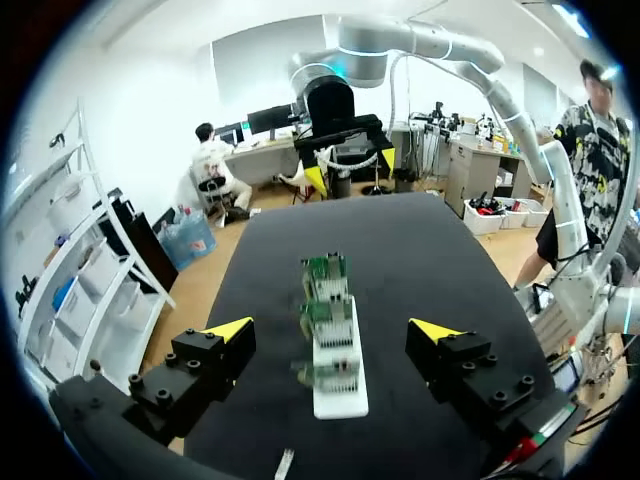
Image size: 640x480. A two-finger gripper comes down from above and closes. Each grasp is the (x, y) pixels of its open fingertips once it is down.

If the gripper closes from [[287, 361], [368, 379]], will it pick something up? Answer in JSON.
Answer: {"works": true}

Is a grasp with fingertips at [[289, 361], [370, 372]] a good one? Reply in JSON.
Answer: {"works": true}

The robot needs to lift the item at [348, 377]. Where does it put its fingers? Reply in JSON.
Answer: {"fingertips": [[288, 361], [370, 373]]}

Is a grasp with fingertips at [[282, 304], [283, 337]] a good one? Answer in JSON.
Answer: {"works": false, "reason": "misses"}

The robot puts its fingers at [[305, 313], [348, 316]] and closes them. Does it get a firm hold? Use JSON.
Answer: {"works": false, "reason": "slips"}

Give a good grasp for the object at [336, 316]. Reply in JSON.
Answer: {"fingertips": [[291, 312], [363, 315]]}

